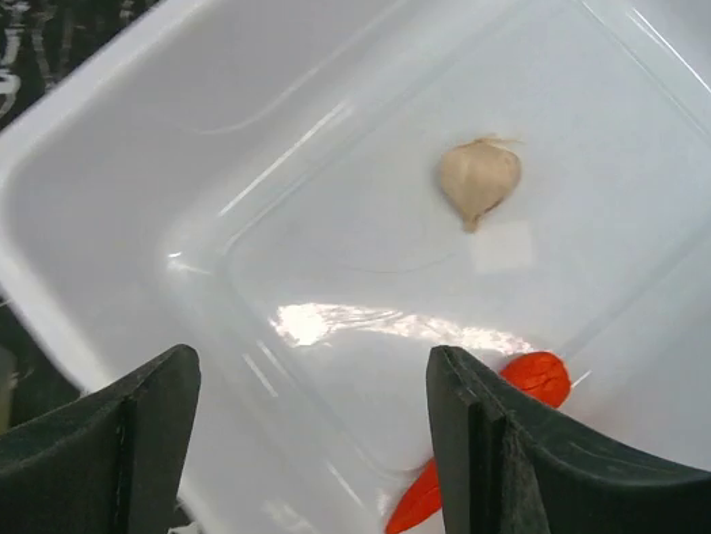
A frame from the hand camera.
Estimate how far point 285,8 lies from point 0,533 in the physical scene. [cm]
29.0 centimeters
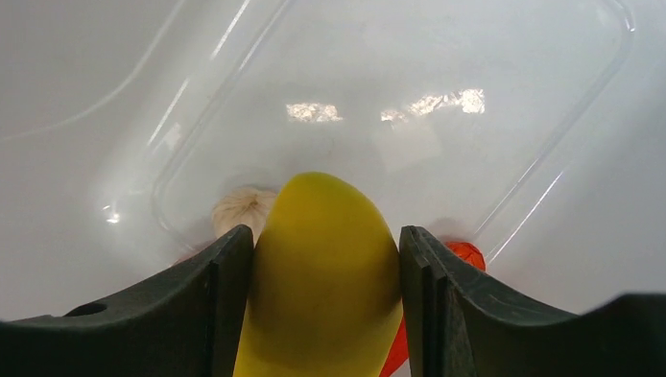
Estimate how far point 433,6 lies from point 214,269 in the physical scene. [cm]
23.1 centimeters
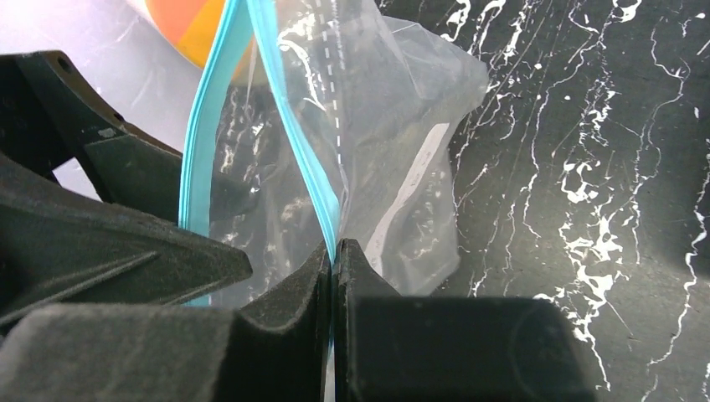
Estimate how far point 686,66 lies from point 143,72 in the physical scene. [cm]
68.0 centimeters
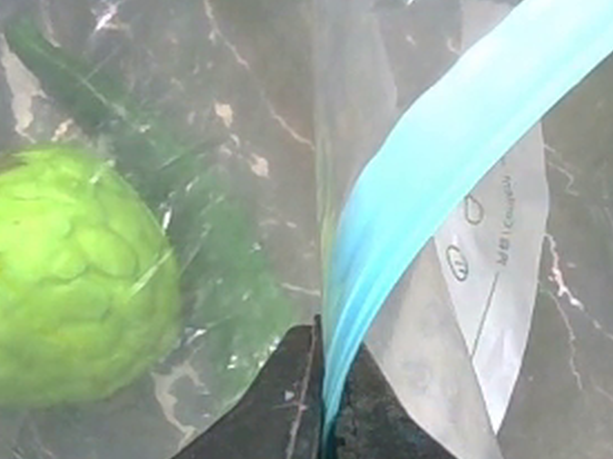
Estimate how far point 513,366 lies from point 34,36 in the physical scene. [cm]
19.4 centimeters
